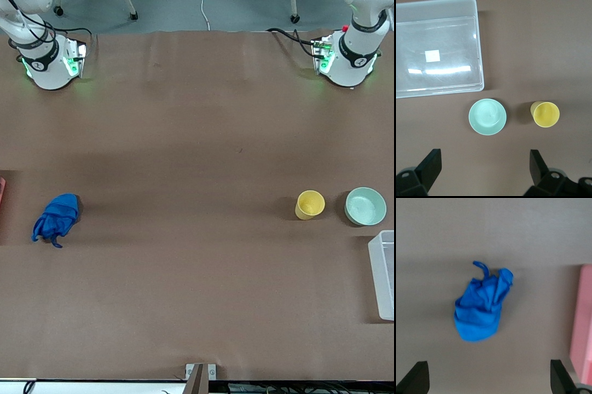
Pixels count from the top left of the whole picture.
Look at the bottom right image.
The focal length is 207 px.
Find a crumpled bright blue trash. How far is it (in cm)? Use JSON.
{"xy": [480, 307], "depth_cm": 40.2}
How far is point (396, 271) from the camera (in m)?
0.42
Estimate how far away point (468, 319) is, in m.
0.41
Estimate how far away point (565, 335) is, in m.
0.45
